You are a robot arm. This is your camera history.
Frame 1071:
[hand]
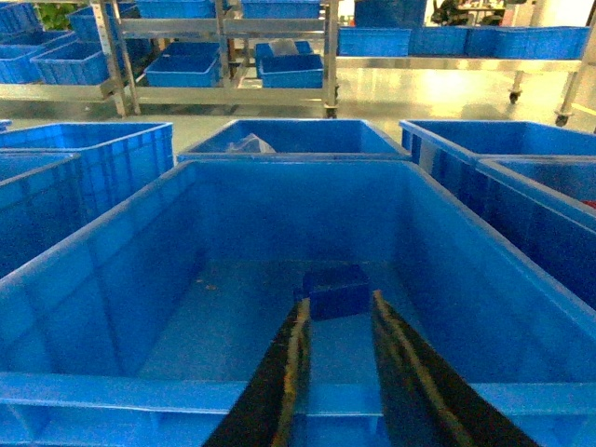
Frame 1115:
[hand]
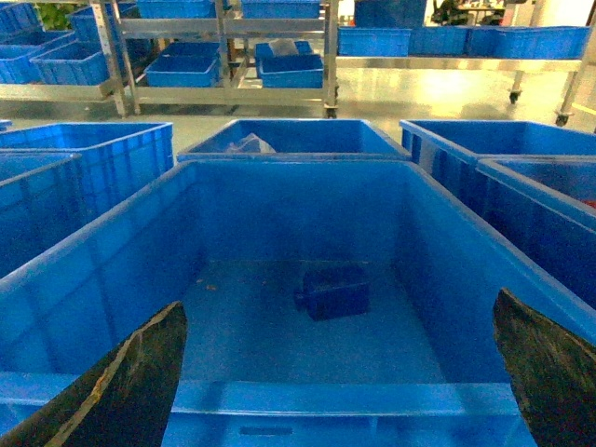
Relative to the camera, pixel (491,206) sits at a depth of 48 centimeters.
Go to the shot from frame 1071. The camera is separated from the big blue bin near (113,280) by 30 centimeters.
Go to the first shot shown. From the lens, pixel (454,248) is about 33 centimeters away.
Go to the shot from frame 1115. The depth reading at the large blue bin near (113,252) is 31 centimeters.
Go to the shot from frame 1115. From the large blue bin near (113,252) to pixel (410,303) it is 33 centimeters.
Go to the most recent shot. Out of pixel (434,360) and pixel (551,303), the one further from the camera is pixel (434,360).
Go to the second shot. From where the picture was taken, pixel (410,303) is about 45 centimeters away.
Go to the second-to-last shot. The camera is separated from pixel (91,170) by 61 centimeters.
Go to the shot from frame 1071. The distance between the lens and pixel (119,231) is 32 centimeters.
